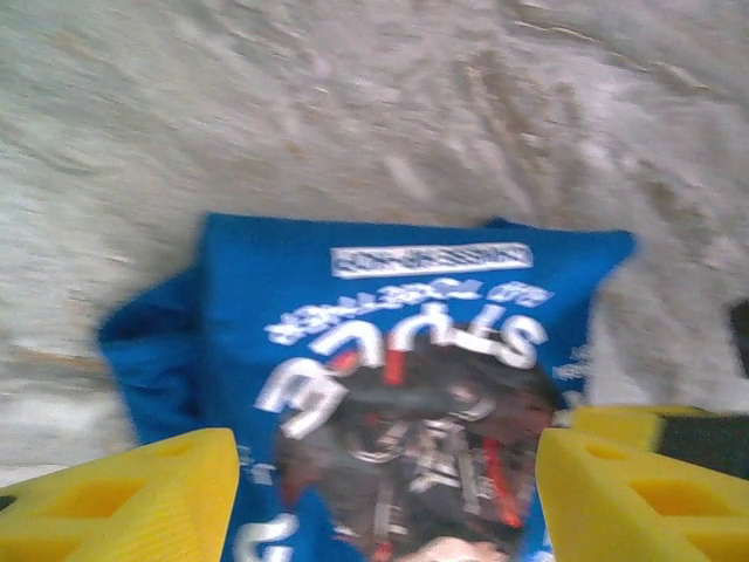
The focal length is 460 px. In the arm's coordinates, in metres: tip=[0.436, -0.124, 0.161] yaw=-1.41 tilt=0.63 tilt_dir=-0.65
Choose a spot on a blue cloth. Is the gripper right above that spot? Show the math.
Blue cloth: at (193, 348)
Where the gripper would land: (263, 359)
Error right in the image ≈ -0.027 m
Error up in the image ≈ 0.004 m
Image right, in the arm's axes = (cos(yaw), sin(yaw)) = (cos(-1.41), sin(-1.41)) = (0.160, -0.987)
Image up, in the arm's axes = (-sin(yaw), cos(yaw)) = (0.987, 0.160)
Move = error right × image right + error up × image up = -0.027 × (0.160, -0.987) + 0.004 × (0.987, 0.160) = (0.000, 0.027) m
Goal = tip + move = (0.436, -0.124) + (0.000, 0.027) = (0.436, -0.097) m
Length of the move = √(0.000² + 0.027²) = 0.027 m
Lined up (within 0.02 m)? 0.027 ≥ 0.02, so no
